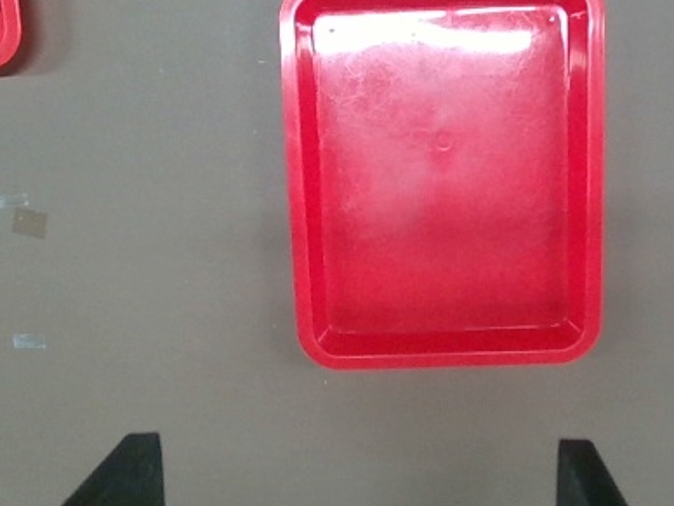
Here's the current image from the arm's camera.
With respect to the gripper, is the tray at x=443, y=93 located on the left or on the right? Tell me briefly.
Confirmed: right.
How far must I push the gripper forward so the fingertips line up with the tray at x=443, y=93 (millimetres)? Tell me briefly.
The tray at x=443, y=93: 431 millimeters.
